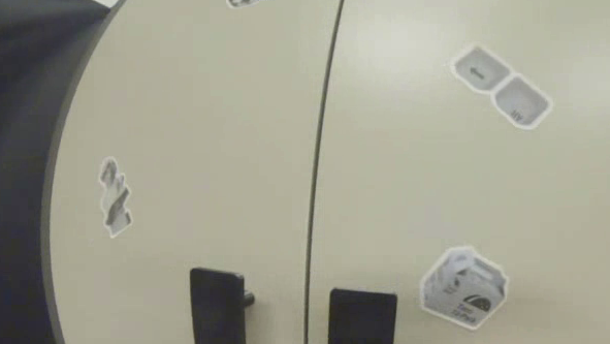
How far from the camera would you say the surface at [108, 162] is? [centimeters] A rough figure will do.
25 centimeters, roughly.
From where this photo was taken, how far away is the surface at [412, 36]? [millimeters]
Somewhere near 180 millimeters.
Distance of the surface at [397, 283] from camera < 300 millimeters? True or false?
True.
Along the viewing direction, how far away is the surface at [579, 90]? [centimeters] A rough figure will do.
Somewhere near 14 centimeters.
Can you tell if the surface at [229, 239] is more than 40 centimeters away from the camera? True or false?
False.
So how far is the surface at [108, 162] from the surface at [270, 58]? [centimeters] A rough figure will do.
Close to 16 centimeters.
